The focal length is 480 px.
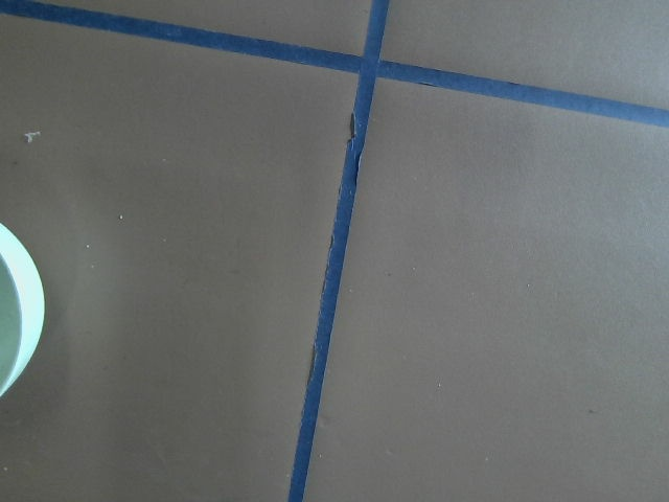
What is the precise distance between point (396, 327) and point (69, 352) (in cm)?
21.3

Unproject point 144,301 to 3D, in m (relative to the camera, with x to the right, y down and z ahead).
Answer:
(-0.122, 0.033, 0.309)

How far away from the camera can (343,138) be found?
0.30 metres

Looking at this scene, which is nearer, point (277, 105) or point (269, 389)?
point (277, 105)

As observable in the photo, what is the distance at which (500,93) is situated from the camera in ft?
0.96

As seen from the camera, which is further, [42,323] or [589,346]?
[589,346]

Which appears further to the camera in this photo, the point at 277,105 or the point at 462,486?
the point at 462,486

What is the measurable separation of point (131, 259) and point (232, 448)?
0.461 feet

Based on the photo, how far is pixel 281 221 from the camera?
303 millimetres

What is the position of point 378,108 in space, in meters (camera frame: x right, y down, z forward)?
(0.026, -0.086, 0.295)

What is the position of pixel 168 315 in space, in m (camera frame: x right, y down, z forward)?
(-0.107, 0.042, 0.310)

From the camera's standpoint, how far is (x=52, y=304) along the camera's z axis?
12.17 inches

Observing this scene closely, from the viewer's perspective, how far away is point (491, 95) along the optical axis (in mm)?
294

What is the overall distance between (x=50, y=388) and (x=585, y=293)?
35.3 cm

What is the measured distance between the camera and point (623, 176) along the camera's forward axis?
0.987 feet

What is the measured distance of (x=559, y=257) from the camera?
0.31 metres

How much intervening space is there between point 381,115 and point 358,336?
5.50 inches

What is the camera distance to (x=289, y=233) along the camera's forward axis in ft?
1.00

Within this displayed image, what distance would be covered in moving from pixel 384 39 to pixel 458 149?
0.08 meters

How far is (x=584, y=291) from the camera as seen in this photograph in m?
0.31

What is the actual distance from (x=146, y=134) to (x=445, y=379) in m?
0.24
